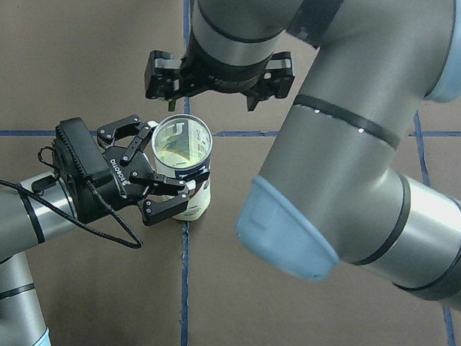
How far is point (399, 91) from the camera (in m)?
0.326
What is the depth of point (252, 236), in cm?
34.5
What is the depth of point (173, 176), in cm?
65.1
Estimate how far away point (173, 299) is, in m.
0.795
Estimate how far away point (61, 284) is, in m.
0.803
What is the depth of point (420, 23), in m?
0.319
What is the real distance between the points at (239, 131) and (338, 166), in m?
0.580
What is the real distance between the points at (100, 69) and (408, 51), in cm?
70.4
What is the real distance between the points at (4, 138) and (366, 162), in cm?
71.6
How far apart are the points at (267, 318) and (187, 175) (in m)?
0.275
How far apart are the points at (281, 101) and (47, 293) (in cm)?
50.6
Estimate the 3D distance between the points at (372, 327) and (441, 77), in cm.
54.1
